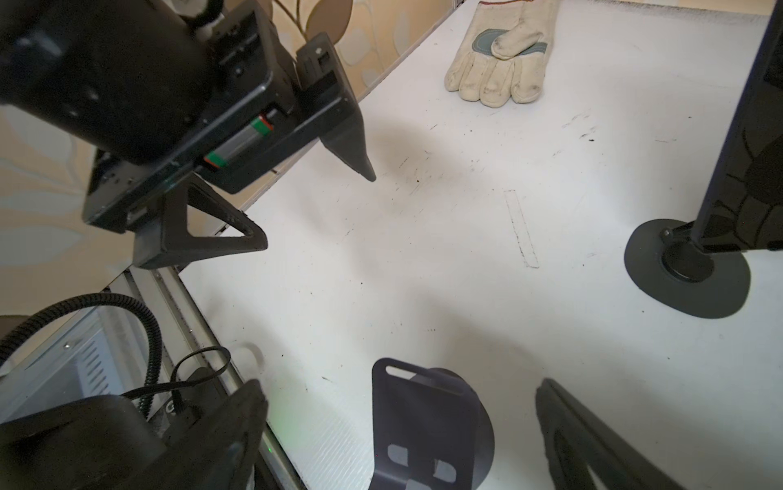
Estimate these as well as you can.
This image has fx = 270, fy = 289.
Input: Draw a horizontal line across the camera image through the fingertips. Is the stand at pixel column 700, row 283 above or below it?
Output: In the camera image, the stand at pixel column 700, row 283 is above the fingertips.
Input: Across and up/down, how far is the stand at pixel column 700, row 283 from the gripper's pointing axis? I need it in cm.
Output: It's 25.0 cm right and 4.3 cm down in the gripper's frame.
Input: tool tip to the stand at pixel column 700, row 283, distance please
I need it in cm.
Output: Looks like 28.4 cm.
